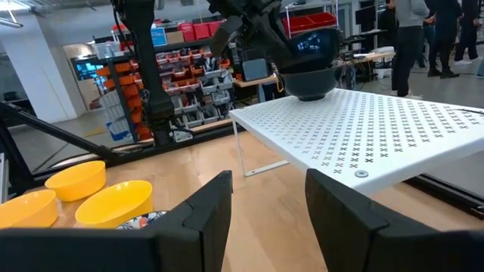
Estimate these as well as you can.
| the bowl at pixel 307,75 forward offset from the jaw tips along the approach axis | 11.6 in. |
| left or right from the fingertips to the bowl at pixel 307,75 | Right. |
